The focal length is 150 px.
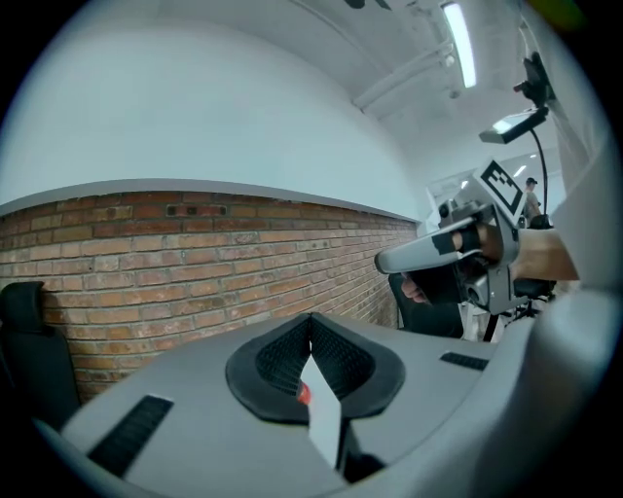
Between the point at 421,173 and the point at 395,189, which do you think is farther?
the point at 421,173

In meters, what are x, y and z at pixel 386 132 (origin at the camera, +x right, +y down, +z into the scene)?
(1.272, -1.900, 1.920)

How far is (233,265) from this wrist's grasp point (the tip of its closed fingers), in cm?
51.3

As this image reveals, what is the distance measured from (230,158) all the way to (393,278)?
1.18 metres

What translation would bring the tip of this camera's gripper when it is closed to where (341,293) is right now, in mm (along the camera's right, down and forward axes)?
(181, 238, 762)

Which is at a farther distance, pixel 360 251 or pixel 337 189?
pixel 360 251

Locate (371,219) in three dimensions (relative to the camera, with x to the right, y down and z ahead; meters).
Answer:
(0.547, -0.244, 1.254)

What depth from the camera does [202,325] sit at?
0.42 metres

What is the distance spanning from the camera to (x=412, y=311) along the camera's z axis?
836 mm

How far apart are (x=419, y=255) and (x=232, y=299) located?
58.4 cm

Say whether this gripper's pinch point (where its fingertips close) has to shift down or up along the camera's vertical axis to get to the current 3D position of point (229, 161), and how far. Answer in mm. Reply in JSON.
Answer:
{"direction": "up", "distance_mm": 338}

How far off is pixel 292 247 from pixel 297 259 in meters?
0.06

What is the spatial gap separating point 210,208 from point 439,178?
11.786 ft

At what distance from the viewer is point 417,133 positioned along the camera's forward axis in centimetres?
213.3

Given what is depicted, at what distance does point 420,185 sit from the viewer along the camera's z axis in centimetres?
241.0

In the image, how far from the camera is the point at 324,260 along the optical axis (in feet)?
2.70

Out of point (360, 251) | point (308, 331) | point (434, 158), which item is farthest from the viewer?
point (434, 158)

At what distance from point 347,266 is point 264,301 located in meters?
0.57

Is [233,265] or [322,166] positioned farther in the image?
[322,166]

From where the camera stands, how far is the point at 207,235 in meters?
0.48

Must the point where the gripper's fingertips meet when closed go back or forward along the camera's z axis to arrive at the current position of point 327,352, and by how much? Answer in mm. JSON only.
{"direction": "back", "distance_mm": 26}

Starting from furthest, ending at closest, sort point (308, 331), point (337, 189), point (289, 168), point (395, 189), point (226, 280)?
point (395, 189), point (337, 189), point (289, 168), point (226, 280), point (308, 331)

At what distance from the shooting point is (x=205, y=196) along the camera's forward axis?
0.48m

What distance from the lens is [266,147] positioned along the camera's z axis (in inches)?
20.18

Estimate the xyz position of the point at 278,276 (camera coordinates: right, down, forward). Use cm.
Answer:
(-14.1, 13.6, 63.6)

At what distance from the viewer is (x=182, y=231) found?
0.42m

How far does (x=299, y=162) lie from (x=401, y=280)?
101.4cm
